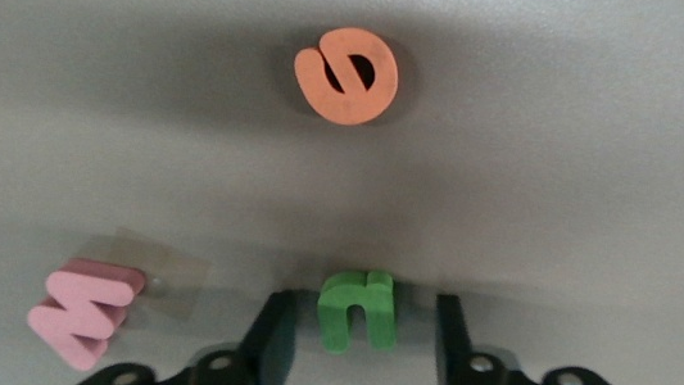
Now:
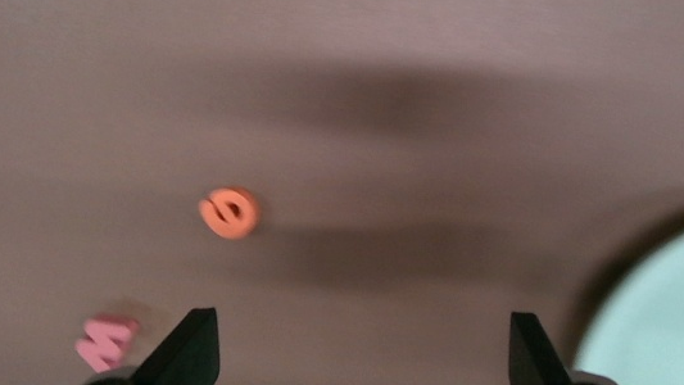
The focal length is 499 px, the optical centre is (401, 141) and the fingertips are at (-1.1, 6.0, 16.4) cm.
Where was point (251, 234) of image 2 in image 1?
[377, 124]
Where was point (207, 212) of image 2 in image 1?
[308, 71]
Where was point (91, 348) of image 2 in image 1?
[59, 321]
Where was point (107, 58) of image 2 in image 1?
out of view
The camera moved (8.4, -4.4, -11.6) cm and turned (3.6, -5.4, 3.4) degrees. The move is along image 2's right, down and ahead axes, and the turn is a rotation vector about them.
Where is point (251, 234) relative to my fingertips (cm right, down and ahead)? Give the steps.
Match in image 1: (377, 124)
Lens distortion: small
Without the rotation = (377, 124) rotated by (-3.6, 5.4, -3.4) degrees = (424, 155)
Shift in x = 424 - 251 = 173 px
Pixels from centre = 424 - 401 = 23 px
Depth = (focal length * move right - pixels from centre * move ahead) / shift = (499 * 8.4 - 23 * (-11.6)) / 173 = (4191.6 - (-266.8)) / 173 = 4458.4 / 173 = 25.8 cm
Right of the camera = (x - centre x) * depth / focal length = (251 - 401) * 25.8 / 499 = -7.8 cm
Down from the camera = (y - centre y) * depth / focal length = (234 - 141) * 25.8 / 499 = 4.8 cm
Offset = (right, down, depth) - fingertips = (-7.8, 4.8, 25.8) - (-1.1, 6.0, 16.4) = (-6.7, -1.2, 9.4) cm
Would closing now pinch that exact spot? no
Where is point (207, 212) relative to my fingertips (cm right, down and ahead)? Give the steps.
Match in image 1: (308, 71)
Lens distortion: small
Without the rotation = (308, 71) rotated by (-3.6, 5.4, -3.4) degrees = (353, 108)
Shift in x = 353 - 207 = 146 px
Pixels from centre = 353 - 401 = -48 px
Depth = (focal length * move right - pixels from centre * move ahead) / shift = (499 * 8.4 - (-48) * (-11.6)) / 146 = (4191.6 - 556.8) / 146 = 3634.8 / 146 = 24.9 cm
Right of the camera = (x - centre x) * depth / focal length = (207 - 401) * 24.9 / 499 = -9.7 cm
Down from the camera = (y - centre y) * depth / focal length = (212 - 141) * 24.9 / 499 = 3.5 cm
Offset = (right, down, depth) - fingertips = (-9.7, 3.5, 24.9) - (-1.1, 6.0, 16.4) = (-8.6, -2.5, 8.5) cm
Would closing now pinch that exact spot? no
